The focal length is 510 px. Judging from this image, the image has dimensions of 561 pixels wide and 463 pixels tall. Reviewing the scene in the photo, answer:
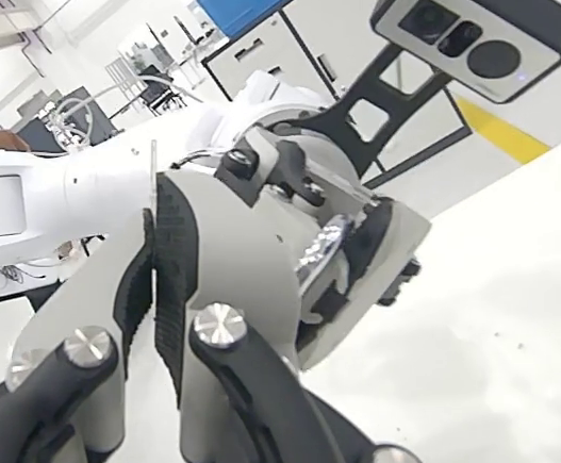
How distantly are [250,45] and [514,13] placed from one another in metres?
2.003

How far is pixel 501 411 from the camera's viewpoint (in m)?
0.414

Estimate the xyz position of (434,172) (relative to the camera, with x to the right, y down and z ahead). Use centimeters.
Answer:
(60.8, -23.9, 228.7)

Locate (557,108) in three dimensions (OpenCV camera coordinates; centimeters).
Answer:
(100.4, -46.1, 217.7)

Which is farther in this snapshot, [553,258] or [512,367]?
[553,258]

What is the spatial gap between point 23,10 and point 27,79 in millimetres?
1129

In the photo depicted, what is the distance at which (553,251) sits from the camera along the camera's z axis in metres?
0.509

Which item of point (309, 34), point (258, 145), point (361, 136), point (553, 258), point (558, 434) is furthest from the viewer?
point (309, 34)

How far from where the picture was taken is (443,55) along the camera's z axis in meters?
0.228

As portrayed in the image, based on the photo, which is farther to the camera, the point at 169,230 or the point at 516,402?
the point at 516,402

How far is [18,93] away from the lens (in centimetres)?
557.6

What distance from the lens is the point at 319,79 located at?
2.164 m

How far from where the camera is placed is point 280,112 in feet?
0.976

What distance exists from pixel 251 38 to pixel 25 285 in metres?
1.487

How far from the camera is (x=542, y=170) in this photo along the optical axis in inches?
24.01

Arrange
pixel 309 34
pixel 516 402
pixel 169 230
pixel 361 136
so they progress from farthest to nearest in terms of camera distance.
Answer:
pixel 309 34, pixel 516 402, pixel 361 136, pixel 169 230

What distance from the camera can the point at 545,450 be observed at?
1.232 feet

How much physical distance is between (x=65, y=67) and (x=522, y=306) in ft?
20.834

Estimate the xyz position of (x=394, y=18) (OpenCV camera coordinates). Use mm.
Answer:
(46, -86, 221)

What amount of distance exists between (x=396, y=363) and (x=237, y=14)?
1.836 m

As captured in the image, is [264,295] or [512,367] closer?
[264,295]

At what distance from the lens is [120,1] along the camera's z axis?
19.119 feet

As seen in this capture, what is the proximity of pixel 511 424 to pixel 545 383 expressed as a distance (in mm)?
38
